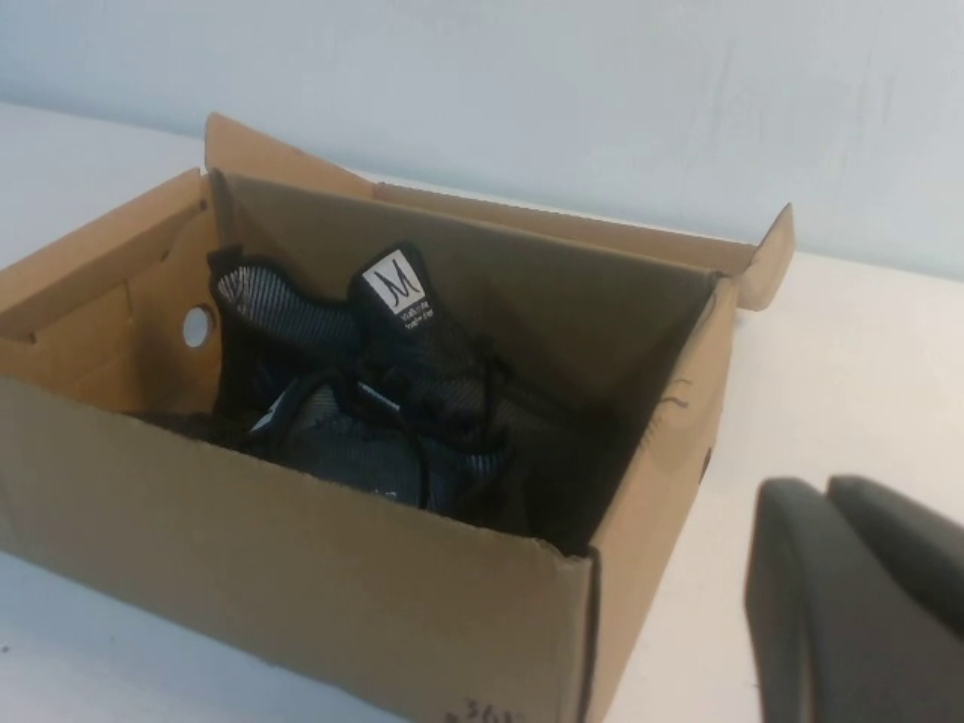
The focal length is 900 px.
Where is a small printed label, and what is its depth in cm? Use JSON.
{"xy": [393, 277], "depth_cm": 44.7}
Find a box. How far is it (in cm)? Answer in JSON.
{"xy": [446, 621], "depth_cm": 32.1}
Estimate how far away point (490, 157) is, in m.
0.818
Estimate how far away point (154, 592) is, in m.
0.401
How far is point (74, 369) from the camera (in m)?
0.475
